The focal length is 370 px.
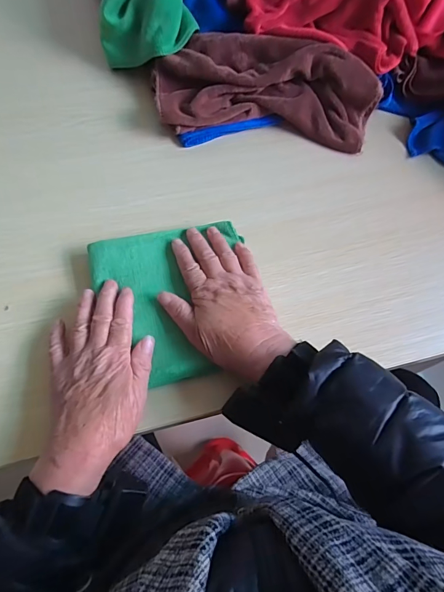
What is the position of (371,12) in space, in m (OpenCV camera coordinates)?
(0.198, -0.376, 0.494)

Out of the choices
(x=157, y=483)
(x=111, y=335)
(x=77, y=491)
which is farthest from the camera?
(x=157, y=483)

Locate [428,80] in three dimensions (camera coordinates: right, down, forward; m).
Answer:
(0.304, -0.317, 0.548)

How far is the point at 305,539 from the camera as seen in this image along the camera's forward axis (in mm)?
190

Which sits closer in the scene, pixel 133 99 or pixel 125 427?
pixel 125 427

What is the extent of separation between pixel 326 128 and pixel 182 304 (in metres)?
0.339

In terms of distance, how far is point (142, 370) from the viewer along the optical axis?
13.22 inches

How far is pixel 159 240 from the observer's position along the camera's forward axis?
0.410 m

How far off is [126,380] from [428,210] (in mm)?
420

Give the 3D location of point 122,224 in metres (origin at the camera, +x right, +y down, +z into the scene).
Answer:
(-0.119, -0.085, 0.443)

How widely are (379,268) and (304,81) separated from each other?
281mm

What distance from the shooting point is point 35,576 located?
0.814 ft

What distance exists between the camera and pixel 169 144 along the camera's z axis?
0.506m

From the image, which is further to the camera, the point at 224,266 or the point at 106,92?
the point at 106,92

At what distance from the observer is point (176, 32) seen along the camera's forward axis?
0.516 metres

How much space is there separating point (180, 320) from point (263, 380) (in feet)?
0.323

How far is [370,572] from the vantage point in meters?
0.170

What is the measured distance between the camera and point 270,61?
515 millimetres

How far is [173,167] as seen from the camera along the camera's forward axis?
0.489m

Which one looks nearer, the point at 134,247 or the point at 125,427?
the point at 125,427

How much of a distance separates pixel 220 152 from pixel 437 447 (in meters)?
0.411

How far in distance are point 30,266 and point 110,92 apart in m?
0.298

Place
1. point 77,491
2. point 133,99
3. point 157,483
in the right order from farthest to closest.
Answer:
point 133,99 → point 157,483 → point 77,491
